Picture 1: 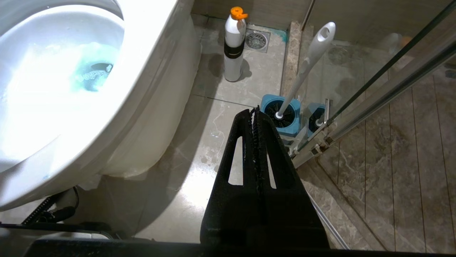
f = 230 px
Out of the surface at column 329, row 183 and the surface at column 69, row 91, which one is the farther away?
the surface at column 329, row 183
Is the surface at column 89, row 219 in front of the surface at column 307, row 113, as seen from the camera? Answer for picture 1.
no
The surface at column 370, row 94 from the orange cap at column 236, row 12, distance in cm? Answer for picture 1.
roughly 41.3 cm
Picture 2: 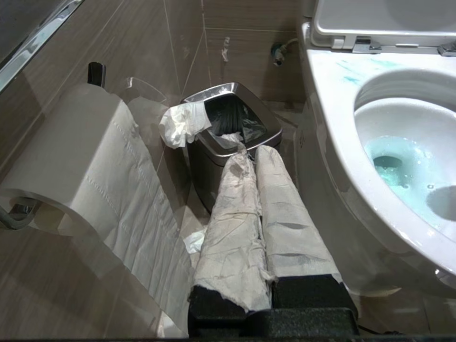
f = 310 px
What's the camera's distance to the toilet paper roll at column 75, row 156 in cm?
roughly 20.9 cm
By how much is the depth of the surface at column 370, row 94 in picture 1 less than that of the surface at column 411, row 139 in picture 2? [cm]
38.0 cm
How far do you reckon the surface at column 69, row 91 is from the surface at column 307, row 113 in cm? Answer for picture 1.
roughly 53.9 cm
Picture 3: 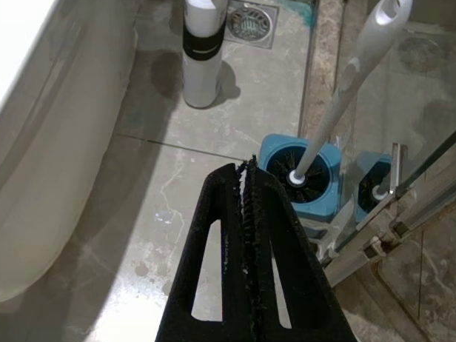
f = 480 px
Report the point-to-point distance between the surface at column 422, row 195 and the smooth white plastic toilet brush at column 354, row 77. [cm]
roughly 11.4 cm
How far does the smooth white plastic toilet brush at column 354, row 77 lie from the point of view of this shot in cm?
roughly 40.9 cm
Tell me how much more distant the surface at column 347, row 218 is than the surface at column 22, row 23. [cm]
roughly 17.7 cm
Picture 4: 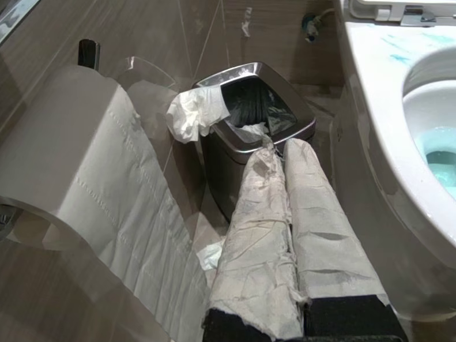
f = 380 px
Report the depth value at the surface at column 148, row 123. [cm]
roughly 55.0 cm
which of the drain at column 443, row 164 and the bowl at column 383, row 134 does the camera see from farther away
the drain
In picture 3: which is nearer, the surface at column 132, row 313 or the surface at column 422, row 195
the surface at column 422, row 195
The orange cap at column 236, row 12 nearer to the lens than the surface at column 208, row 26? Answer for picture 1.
yes
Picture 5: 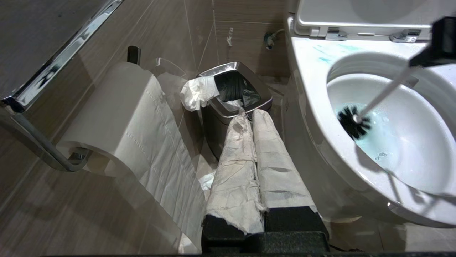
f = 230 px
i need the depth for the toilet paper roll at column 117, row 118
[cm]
roughly 21.0 cm
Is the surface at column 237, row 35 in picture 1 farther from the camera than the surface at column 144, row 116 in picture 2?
yes
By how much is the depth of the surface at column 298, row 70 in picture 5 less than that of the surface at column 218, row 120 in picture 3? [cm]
25.8 cm
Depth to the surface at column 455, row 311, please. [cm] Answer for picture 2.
roughly 69.4 cm
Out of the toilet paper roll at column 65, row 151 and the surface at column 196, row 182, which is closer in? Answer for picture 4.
the toilet paper roll at column 65, row 151
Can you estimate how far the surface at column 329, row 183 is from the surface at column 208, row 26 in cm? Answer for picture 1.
roughly 70.6 cm
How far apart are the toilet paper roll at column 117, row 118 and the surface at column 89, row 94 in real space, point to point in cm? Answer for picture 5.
roughly 10.2 cm
